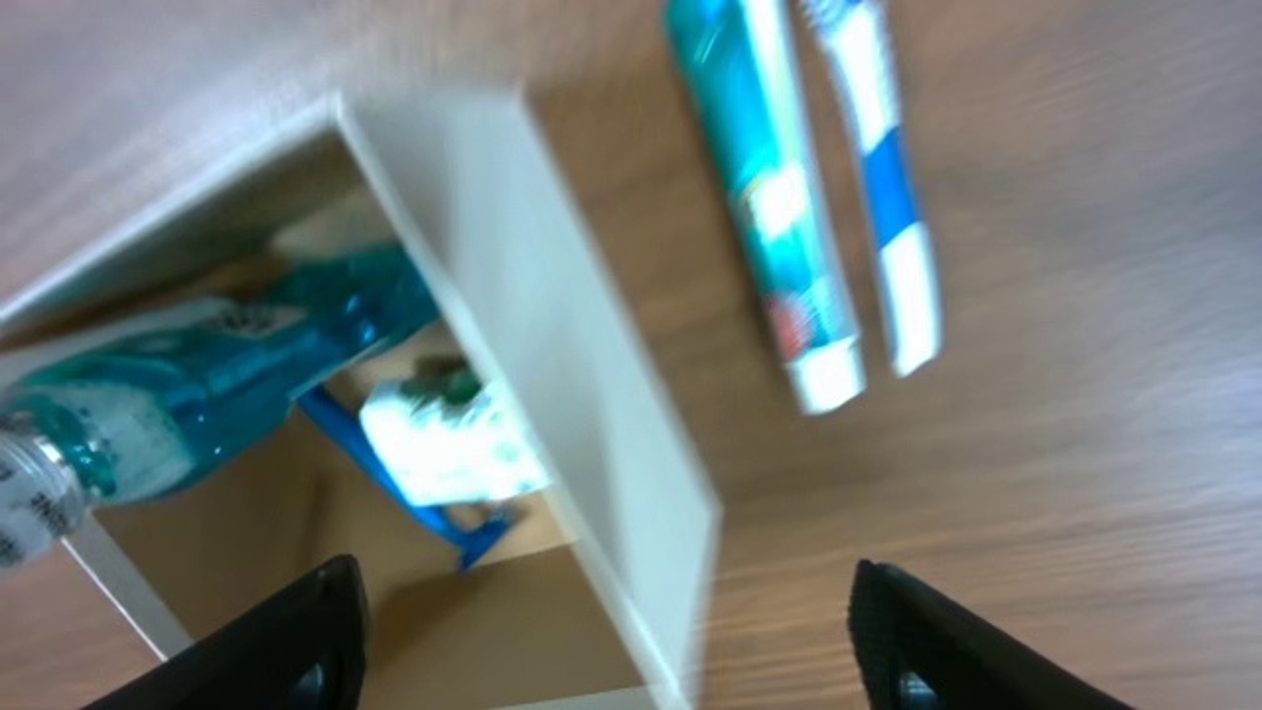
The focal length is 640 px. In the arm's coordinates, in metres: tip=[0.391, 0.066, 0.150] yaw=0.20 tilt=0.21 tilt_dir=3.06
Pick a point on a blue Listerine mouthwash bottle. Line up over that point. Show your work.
Blue Listerine mouthwash bottle: at (125, 421)
Going straight down, the gripper lands at: (712, 295)
Gap right in the picture ≈ -0.121 m
Gap up in the picture ≈ 0.000 m
Picture right, in the arm's axes = (cos(yaw), sin(yaw)) = (cos(0.20), sin(0.20)) = (0.980, 0.199)
Picture up, in the arm's axes = (-sin(yaw), cos(yaw)) = (-0.199, 0.980)
Move = gap right × picture right + gap up × picture up = -0.121 × (0.980, 0.199) + 0.000 × (-0.199, 0.980) = (-0.119, -0.024) m
New position = tip + move = (0.391, 0.066) + (-0.119, -0.024) = (0.272, 0.042) m
Distance to move = √((-0.119)² + (-0.024)²) = 0.121 m
Lined up already (within 0.02 m)? 0.121 ≥ 0.02, so no
